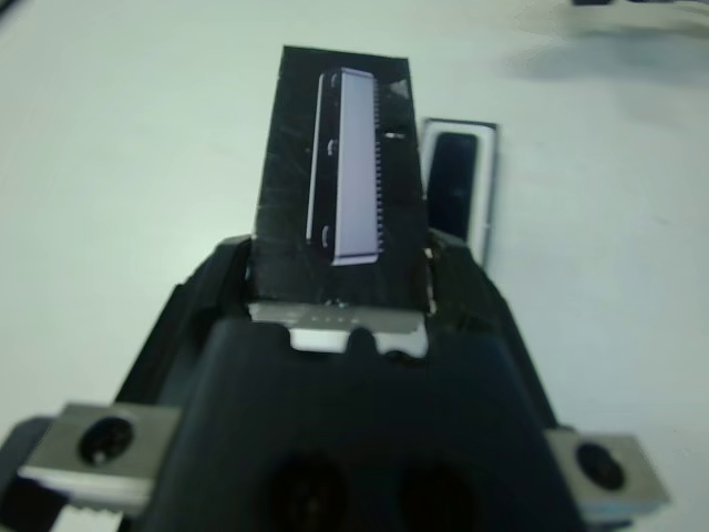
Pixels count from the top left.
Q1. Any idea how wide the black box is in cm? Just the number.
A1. 5.3

